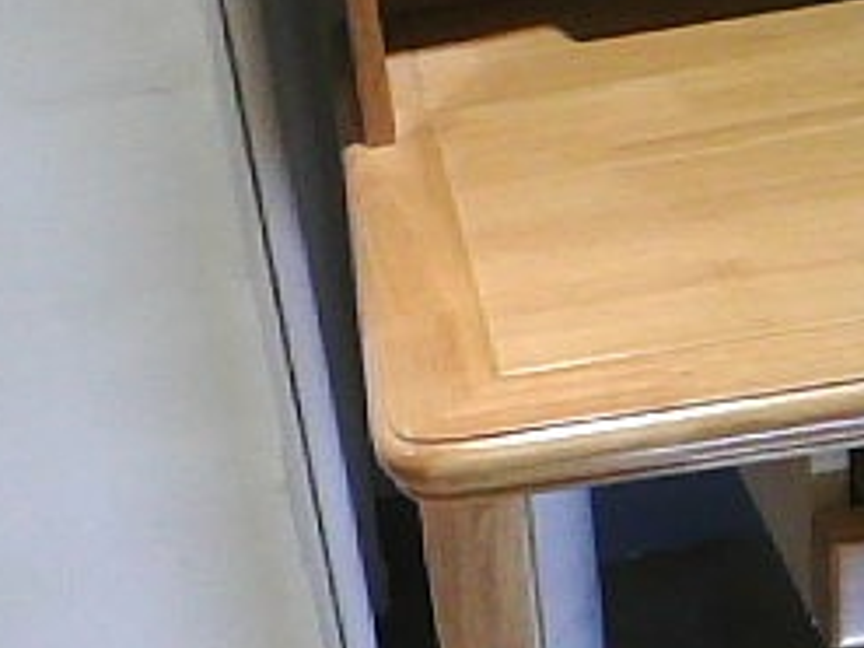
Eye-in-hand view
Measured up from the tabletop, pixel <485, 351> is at 0 cm.
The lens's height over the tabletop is 28 cm.
